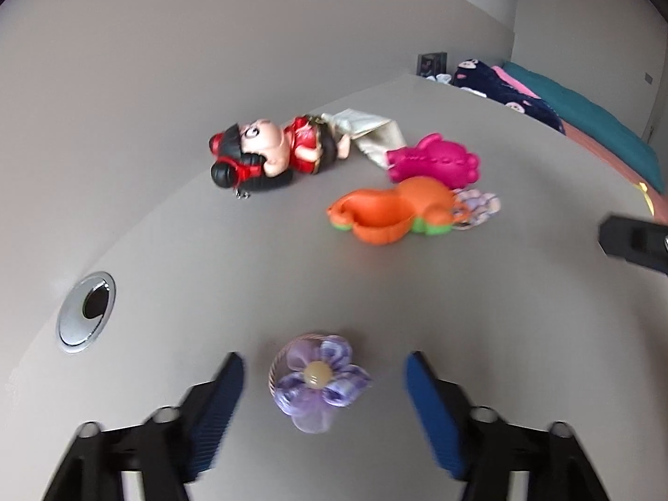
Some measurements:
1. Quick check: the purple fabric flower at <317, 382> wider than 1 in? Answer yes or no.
Yes
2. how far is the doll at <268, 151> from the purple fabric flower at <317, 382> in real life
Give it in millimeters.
Looks like 138 mm.
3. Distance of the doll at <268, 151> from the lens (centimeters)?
Looks like 16.2 cm.
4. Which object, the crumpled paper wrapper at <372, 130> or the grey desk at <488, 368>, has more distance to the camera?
the crumpled paper wrapper
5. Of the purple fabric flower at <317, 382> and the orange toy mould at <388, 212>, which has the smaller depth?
The purple fabric flower is closest.
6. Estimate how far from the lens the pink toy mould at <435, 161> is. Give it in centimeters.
16.6 cm or so.
